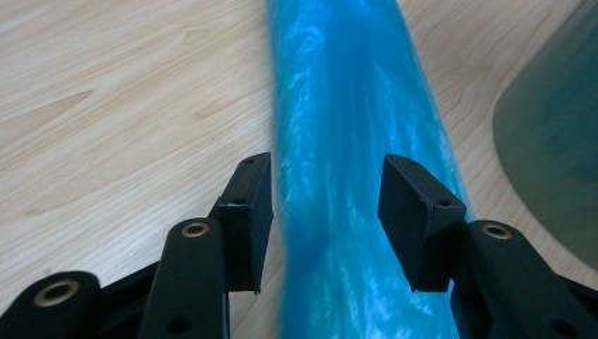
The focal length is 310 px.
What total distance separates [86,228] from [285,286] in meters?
0.098

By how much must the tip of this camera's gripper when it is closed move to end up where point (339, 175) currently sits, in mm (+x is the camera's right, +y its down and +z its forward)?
(12, -4, 52)

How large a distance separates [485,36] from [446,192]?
0.231 meters

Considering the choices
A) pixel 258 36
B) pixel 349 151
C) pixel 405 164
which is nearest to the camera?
pixel 405 164

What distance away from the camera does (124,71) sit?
0.188 meters

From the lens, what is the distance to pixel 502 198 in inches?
6.89

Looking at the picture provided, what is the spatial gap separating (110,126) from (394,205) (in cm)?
15.9

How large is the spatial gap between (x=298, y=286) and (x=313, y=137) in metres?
0.080

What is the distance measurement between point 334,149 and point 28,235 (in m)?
0.154

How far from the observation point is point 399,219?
0.087 metres

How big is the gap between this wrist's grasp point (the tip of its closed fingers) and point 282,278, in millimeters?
54

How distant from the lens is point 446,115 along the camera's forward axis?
199mm

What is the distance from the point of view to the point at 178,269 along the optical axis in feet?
0.189

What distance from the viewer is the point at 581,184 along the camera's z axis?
140mm

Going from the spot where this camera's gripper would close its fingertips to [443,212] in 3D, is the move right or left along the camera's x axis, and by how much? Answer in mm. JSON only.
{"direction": "right", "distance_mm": 24}

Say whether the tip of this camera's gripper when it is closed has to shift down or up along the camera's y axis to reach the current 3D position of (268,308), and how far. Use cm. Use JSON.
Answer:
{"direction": "down", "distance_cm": 5.4}

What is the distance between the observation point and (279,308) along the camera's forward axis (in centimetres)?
13.6

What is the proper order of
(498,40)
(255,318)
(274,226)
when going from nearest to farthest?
(255,318) < (274,226) < (498,40)

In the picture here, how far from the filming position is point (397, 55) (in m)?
0.213

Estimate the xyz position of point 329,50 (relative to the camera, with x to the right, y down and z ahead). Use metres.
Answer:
(0.020, -0.080, 0.205)

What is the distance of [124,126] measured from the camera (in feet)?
0.559

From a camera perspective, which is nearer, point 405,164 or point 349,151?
point 405,164

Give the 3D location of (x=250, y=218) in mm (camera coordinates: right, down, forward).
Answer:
(-12, 12, 74)

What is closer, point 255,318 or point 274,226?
point 255,318

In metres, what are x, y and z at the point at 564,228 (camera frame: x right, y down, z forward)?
(0.138, 0.030, 0.158)

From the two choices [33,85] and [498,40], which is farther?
[498,40]

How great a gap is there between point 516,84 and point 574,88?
57 millimetres
